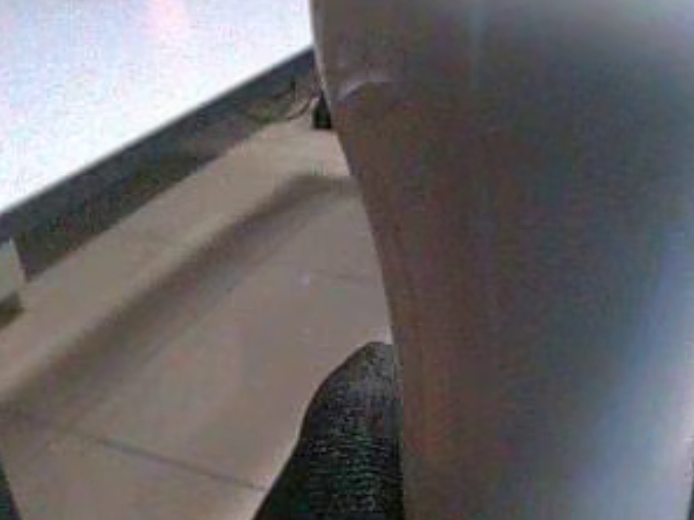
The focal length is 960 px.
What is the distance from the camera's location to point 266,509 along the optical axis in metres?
0.073

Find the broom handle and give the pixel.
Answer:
(552, 350)

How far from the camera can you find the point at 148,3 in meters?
0.736

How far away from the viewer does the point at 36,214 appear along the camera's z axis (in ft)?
1.496

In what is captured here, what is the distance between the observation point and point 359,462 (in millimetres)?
69

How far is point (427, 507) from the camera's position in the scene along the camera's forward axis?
6.3 centimetres

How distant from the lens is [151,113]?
53.1 centimetres

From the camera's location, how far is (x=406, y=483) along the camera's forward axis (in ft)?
0.216
